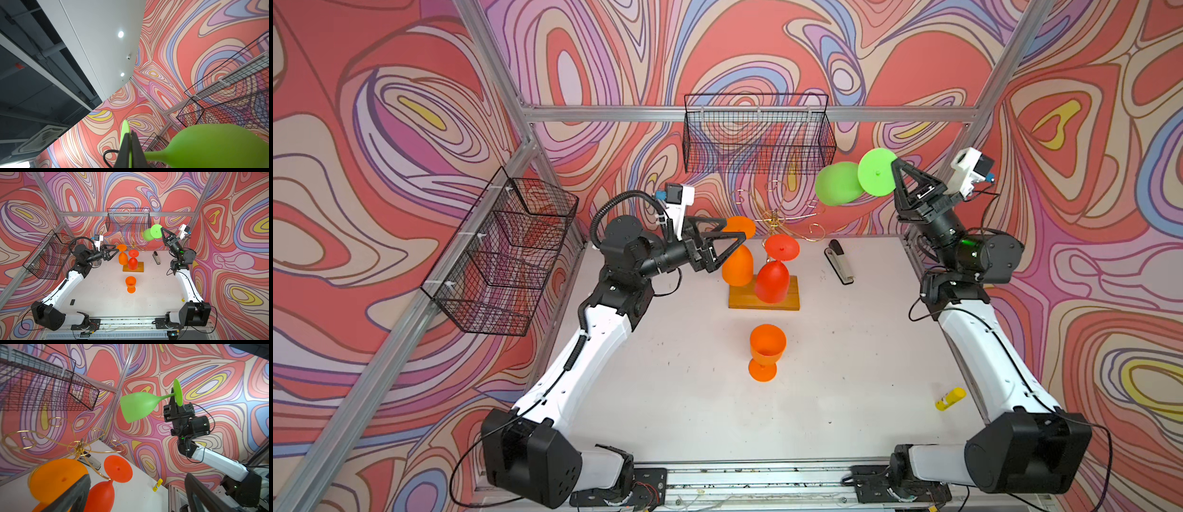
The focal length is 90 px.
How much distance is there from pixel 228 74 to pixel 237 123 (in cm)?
28.5

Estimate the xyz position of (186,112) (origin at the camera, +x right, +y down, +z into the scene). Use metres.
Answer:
(0.429, 0.204, 0.703)

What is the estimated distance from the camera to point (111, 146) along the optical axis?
785 millimetres

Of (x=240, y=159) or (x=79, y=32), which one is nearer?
(x=240, y=159)

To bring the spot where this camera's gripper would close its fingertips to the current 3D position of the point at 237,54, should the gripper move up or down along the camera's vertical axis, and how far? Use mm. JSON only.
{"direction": "up", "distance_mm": 147}

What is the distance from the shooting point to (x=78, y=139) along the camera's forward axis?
2.604 feet

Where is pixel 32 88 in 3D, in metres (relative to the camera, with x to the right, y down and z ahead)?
(-2.341, 0.098, 2.286)

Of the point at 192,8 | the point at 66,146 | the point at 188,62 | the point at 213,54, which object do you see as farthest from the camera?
the point at 66,146

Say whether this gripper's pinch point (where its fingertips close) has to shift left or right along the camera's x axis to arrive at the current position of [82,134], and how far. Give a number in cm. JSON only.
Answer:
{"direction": "left", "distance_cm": 39.6}

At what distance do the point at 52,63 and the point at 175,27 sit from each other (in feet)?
8.045

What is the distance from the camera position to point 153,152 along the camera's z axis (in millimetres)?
104

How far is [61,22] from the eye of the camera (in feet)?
4.119

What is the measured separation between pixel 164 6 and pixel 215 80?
397mm

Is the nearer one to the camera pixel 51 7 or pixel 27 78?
pixel 51 7

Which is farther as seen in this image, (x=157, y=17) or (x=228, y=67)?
(x=157, y=17)

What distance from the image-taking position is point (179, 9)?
1.295ft

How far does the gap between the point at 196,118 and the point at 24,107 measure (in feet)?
12.163

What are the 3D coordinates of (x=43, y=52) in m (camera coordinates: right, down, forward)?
(-1.253, -0.425, 1.375)

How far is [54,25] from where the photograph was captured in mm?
1232

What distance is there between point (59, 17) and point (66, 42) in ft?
1.082

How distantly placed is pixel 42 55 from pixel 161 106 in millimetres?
1758

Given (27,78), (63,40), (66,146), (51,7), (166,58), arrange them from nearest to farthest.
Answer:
1. (166,58)
2. (66,146)
3. (51,7)
4. (63,40)
5. (27,78)

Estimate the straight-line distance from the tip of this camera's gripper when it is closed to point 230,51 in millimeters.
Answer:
470

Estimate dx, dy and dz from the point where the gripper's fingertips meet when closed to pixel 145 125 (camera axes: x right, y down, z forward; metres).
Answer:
(0.150, 0.312, 0.775)

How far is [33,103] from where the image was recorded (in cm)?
255.3

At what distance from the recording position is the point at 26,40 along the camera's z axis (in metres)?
1.435

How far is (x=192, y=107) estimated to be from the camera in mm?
621
